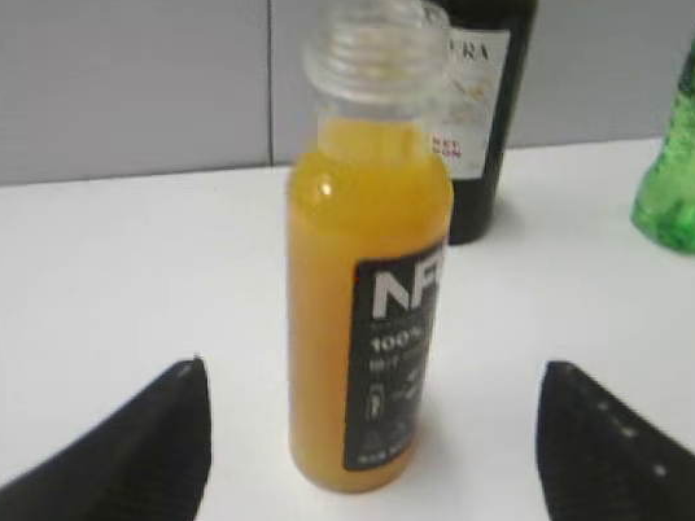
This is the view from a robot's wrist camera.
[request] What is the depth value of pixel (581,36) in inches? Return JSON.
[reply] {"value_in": 19}
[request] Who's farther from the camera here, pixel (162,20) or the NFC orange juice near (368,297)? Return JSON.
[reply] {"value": "pixel (162,20)"}
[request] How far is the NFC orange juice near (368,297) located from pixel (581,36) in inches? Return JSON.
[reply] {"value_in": 15}
